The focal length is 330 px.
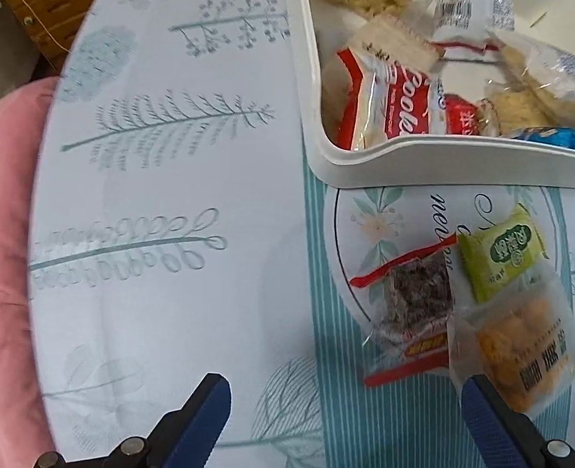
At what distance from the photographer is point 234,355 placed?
0.185 m

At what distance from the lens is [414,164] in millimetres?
156

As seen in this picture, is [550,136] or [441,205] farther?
[441,205]

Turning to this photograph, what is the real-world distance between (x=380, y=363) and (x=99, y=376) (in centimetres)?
18.3

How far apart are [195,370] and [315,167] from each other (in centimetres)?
13.9

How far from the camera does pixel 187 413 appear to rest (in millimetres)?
86

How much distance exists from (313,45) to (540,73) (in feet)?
0.585

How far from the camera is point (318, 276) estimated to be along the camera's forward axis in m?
0.196

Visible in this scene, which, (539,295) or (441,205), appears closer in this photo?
(539,295)

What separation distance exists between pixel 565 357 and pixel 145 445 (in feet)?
0.788

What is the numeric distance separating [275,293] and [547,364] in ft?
0.587

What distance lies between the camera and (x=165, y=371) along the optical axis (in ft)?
0.592

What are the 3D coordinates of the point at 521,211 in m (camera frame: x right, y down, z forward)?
(0.166, -0.023, 0.197)

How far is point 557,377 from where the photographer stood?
15.0 cm

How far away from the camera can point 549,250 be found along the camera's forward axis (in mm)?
211

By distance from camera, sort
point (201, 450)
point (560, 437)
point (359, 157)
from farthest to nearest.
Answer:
1. point (560, 437)
2. point (359, 157)
3. point (201, 450)

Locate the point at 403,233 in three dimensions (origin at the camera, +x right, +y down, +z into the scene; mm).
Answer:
(74, -2, 205)

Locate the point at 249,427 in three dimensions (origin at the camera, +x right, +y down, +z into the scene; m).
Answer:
(-0.027, 0.115, 0.176)

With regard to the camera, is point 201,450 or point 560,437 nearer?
point 201,450

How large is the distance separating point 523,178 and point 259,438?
25.3 centimetres

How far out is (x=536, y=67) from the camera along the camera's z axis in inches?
6.88

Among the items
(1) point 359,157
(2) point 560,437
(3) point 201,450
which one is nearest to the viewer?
(3) point 201,450

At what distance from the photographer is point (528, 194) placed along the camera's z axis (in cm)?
21.9
